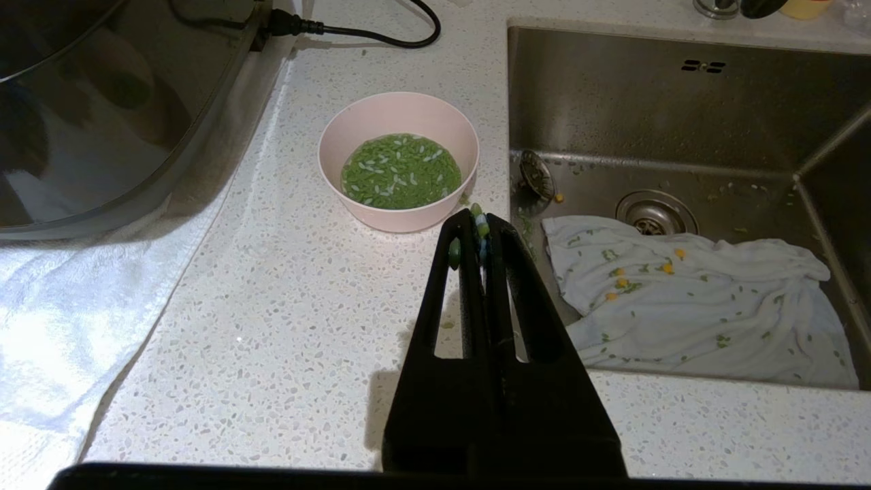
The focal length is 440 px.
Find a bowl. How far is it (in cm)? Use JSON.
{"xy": [400, 163], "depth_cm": 37.0}
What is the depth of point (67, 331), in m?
0.295
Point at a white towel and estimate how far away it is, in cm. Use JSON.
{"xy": [68, 307], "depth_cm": 30.1}
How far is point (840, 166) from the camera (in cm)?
60.4
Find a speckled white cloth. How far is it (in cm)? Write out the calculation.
Location: (693, 300)
Opposite edges: (560, 289), (836, 312)
Size in the image = sqrt((836 - 560)^2 + (312 - 289)^2) = 277 px
True size ≈ 35.9 cm
Distance from the camera = focal length * true size / size in the image = 440 * 35.9 / 277 = 57.0 cm
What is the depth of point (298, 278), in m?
0.325
